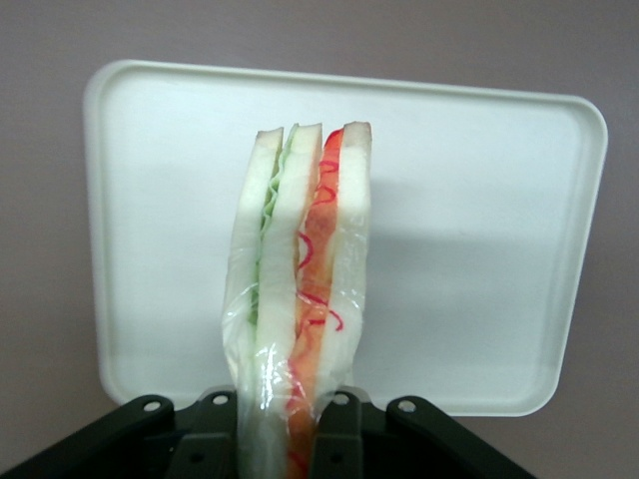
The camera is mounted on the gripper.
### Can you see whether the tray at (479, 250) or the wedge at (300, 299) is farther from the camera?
tray

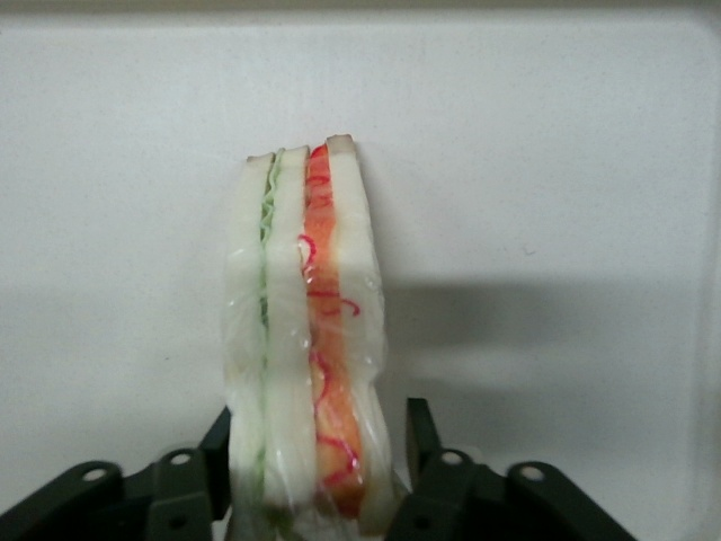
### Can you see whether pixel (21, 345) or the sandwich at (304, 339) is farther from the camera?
pixel (21, 345)

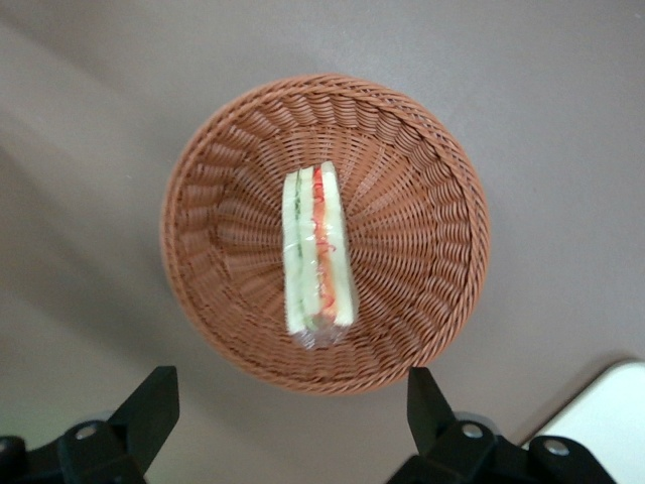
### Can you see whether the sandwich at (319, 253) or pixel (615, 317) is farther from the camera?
pixel (615, 317)

